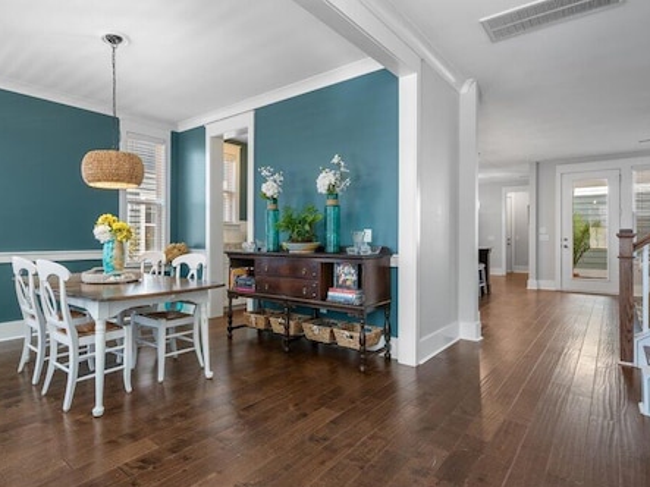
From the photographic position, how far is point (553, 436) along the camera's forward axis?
231 cm

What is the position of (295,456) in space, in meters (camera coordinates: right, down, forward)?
(-0.15, 1.03, 1.94)

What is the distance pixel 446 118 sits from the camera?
13.5ft

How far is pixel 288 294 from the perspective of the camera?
3.72m

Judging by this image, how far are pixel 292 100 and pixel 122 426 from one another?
346cm

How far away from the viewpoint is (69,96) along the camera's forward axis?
429 cm

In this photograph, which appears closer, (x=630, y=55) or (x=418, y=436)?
(x=418, y=436)

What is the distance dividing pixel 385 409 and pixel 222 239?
137 inches

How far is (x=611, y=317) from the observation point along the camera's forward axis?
581 centimetres

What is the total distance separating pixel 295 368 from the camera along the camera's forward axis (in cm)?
324

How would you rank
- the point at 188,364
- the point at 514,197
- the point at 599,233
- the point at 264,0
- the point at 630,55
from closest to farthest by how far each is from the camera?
the point at 264,0, the point at 188,364, the point at 630,55, the point at 599,233, the point at 514,197

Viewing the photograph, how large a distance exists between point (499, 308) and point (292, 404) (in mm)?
4692

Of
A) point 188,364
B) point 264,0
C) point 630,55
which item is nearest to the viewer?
point 264,0

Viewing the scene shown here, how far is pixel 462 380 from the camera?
3133 millimetres

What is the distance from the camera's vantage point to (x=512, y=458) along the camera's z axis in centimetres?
206

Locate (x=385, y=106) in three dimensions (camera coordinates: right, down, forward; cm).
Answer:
(51, -123, 369)

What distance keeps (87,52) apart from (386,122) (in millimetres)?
2715

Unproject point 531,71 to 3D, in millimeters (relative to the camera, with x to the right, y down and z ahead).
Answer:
(1951, -1657, 4130)

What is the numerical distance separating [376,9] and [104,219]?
2523 mm

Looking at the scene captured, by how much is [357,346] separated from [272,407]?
1086 mm

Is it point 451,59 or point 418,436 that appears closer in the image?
point 418,436

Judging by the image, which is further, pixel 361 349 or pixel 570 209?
pixel 570 209

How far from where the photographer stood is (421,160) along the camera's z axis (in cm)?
356
